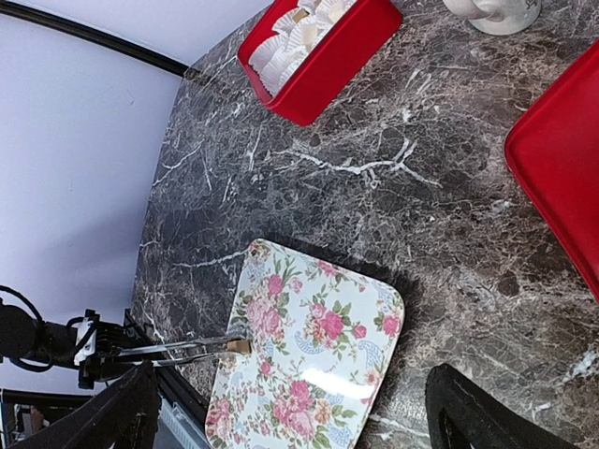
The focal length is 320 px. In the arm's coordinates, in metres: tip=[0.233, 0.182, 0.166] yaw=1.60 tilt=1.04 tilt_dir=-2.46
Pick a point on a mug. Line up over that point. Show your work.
Mug: at (500, 18)
Spot straight below the gripper: (453, 344)
Offset right in the image ≈ 0.103 m
Offset up in the image ≈ 0.224 m
Image right, in the arm's axes = (cos(yaw), sin(yaw)) = (cos(1.60), sin(1.60)) = (-0.029, 1.000)
Image up, in the arm's axes = (-sin(yaw), cos(yaw)) = (-1.000, -0.029)
Move = offset right × image right + offset up × image up = 0.103 × (-0.029, 1.000) + 0.224 × (-1.000, -0.029) = (-0.227, 0.097) m
Target = tip + move = (0.233, 0.182) + (-0.227, 0.097) = (0.006, 0.279) m
Length of the move = √((-0.227)² + 0.097²) = 0.247 m
Lined up before the move (within 0.02 m)? 0.247 ≥ 0.02, so no
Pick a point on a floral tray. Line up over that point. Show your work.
Floral tray: at (321, 323)
Spot straight below the gripper: (453, 344)
Offset right in the image ≈ -0.124 m
Offset up in the image ≈ 0.023 m
Image right, in the arm's axes = (cos(yaw), sin(yaw)) = (cos(1.60), sin(1.60)) = (-0.029, 1.000)
Image up, in the arm's axes = (-sin(yaw), cos(yaw)) = (-1.000, -0.029)
Move = offset right × image right + offset up × image up = -0.124 × (-0.029, 1.000) + 0.023 × (-1.000, -0.029) = (-0.019, -0.125) m
Target = tip + move = (0.233, 0.182) + (-0.019, -0.125) = (0.214, 0.057) m
Length of the move = √((-0.019)² + (-0.125)²) = 0.126 m
Lined up before the move (within 0.02 m)? 0.126 ≥ 0.02, so no
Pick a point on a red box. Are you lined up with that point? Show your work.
Red box: at (371, 21)
Spot straight below the gripper: (453, 344)
Offset right in the image ≈ -0.009 m
Offset up in the image ≈ 0.300 m
Image right, in the arm's axes = (cos(yaw), sin(yaw)) = (cos(1.60), sin(1.60)) = (-0.029, 1.000)
Image up, in the arm's axes = (-sin(yaw), cos(yaw)) = (-1.000, -0.029)
Move = offset right × image right + offset up × image up = -0.009 × (-0.029, 1.000) + 0.300 × (-1.000, -0.029) = (-0.300, -0.018) m
Target = tip + move = (0.233, 0.182) + (-0.300, -0.018) = (-0.067, 0.164) m
Length of the move = √((-0.300)² + (-0.018)²) = 0.301 m
Lined up (within 0.02 m)? 0.301 ≥ 0.02, so no
